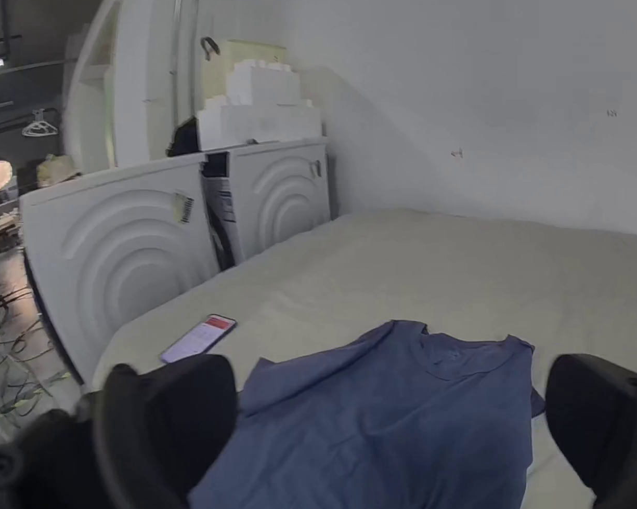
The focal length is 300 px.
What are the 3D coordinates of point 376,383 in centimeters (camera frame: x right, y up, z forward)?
(7.7, -19.1, 40.4)

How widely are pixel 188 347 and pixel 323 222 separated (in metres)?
0.980

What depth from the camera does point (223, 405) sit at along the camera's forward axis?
0.086m

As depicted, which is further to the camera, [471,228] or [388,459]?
[471,228]

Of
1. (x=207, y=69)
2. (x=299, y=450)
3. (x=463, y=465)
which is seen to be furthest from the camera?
(x=207, y=69)

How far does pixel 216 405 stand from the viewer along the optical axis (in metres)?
0.083

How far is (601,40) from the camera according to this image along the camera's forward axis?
0.513 m

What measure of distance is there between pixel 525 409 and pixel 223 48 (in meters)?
1.509

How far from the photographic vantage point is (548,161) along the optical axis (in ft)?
2.766

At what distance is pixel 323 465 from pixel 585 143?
4.101 feet

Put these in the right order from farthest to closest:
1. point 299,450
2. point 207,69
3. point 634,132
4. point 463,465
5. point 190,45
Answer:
point 190,45 → point 207,69 → point 634,132 → point 299,450 → point 463,465

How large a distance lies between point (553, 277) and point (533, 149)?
62.8cm

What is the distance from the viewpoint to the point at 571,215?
0.849 meters

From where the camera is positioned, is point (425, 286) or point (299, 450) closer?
point (299, 450)

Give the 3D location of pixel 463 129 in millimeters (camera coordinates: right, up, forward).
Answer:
(575, 512, 1021)

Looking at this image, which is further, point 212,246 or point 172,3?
point 172,3

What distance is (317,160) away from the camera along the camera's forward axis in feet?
4.259

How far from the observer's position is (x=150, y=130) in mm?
1447

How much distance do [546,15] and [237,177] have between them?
1321mm

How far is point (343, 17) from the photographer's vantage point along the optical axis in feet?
3.776

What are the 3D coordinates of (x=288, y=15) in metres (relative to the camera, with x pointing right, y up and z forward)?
(-0.256, 1.346, 1.340)

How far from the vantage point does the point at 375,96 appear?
121.4cm

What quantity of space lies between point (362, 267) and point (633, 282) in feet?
2.316
